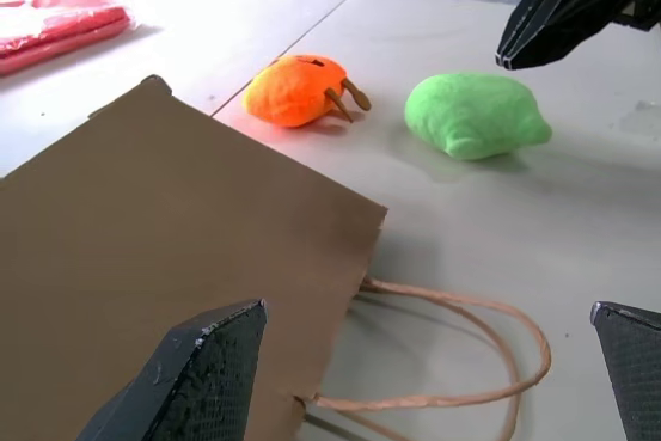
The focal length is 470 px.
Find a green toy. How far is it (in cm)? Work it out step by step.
Position in the image: (473, 116)
Endpoints: (405, 116), (540, 116)
Span in the image = 540 - 405 = 135 px
Physical span ~ 9.7 cm
Depth = focal length * physical span / span in the image = 470 * 9.7 / 135 = 33.8 cm
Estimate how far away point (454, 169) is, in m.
0.35
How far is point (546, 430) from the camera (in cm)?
20.7
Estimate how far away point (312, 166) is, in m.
0.34
